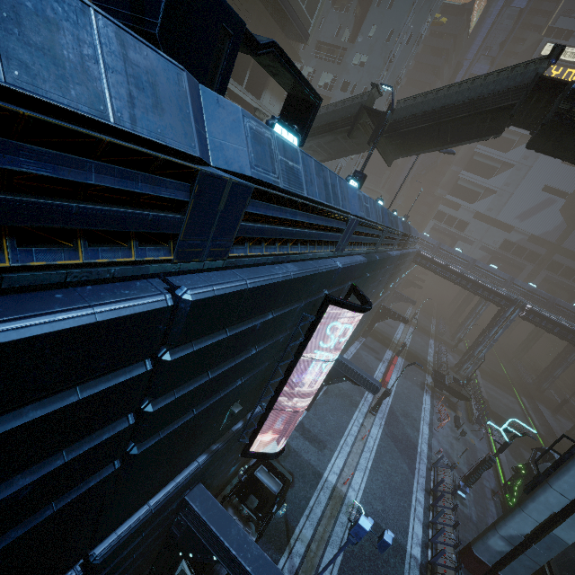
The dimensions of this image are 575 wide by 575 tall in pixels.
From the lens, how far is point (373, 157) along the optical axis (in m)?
60.9

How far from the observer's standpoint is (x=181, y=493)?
752cm

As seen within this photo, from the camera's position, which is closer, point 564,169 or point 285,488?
point 285,488

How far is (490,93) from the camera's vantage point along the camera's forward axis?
43.3 ft

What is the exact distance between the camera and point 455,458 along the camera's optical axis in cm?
2241

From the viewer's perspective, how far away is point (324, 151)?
64.7ft

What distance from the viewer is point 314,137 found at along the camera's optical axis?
1733cm

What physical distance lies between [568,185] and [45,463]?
86441 millimetres

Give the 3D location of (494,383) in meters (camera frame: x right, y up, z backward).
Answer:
(32.19, -14.87, -44.69)

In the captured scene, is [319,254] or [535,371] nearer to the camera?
[319,254]

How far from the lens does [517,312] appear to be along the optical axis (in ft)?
111

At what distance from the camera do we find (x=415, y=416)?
995 inches

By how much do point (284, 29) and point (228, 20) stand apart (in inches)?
1073

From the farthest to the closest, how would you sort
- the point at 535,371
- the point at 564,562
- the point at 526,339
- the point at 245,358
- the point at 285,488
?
the point at 526,339 → the point at 535,371 → the point at 564,562 → the point at 285,488 → the point at 245,358

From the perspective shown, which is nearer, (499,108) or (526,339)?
(499,108)

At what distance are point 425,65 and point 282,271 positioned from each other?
2768 inches

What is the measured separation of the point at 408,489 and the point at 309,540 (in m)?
8.21

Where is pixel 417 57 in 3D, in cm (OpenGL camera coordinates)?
(2484, 4391, -5500)

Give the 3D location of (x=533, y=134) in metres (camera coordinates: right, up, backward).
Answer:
(13.45, 8.38, -15.73)

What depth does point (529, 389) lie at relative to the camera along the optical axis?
45656mm

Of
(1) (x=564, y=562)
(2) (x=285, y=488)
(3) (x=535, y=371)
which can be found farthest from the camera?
(3) (x=535, y=371)

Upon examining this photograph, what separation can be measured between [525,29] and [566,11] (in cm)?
934

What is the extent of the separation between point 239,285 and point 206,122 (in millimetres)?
2168
